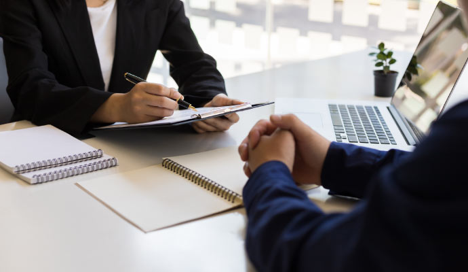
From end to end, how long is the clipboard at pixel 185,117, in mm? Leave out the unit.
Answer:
314
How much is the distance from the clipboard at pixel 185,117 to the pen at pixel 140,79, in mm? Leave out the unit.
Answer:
192
